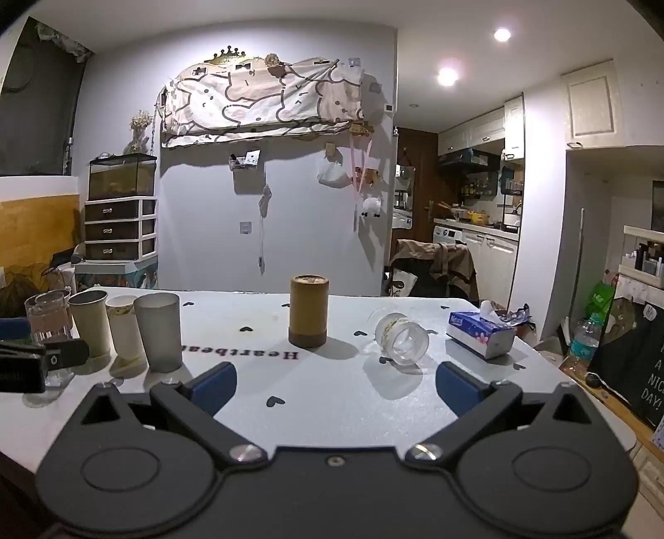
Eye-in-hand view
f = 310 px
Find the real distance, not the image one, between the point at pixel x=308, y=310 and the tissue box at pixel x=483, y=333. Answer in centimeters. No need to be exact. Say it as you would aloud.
Thirty-one centimetres.

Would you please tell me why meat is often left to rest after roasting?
Resting helps the meat keep more of its juices when it is sliced.

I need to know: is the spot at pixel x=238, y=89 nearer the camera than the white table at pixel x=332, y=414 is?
No.

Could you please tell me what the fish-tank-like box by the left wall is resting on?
A set of drawers.

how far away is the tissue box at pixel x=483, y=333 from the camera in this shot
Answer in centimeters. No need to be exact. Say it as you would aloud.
Fifty centimetres.

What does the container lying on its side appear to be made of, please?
It appears to be made of clear glass or plastic.

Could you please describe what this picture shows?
A robot's gripper faces a white table holding several cups, a brown cylinder, a tipped-over clear container and a tissue box, with a kitchen in the background.

